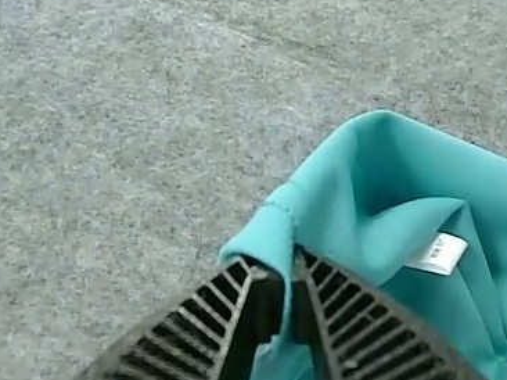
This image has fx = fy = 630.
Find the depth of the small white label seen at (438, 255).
I'd say 17.4 cm.
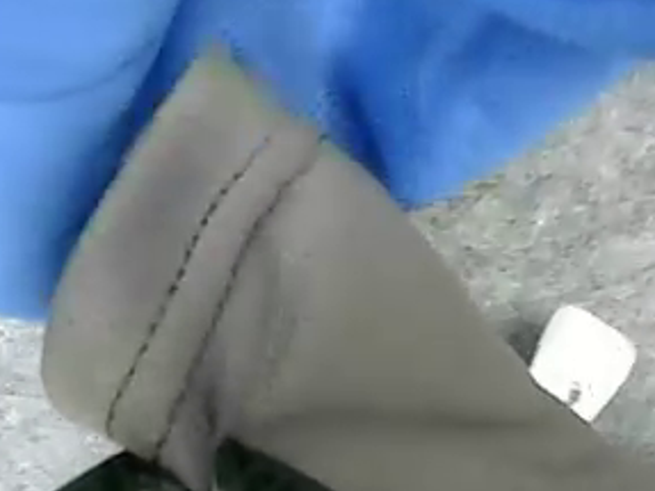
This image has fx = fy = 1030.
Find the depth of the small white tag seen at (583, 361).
I'd say 17.0 cm.
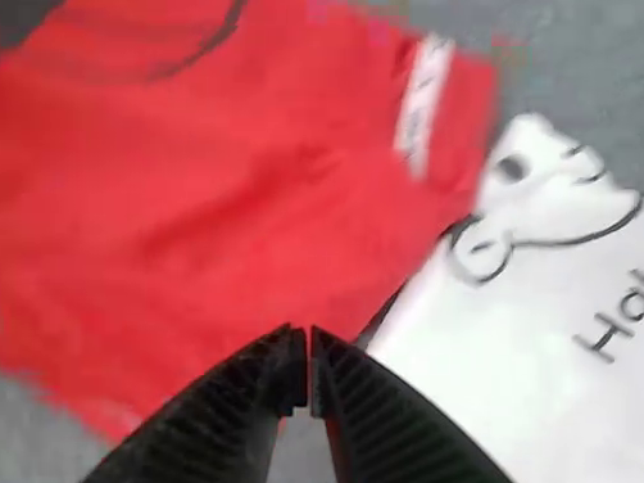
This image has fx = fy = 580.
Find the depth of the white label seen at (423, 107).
I'd say 22.3 cm.
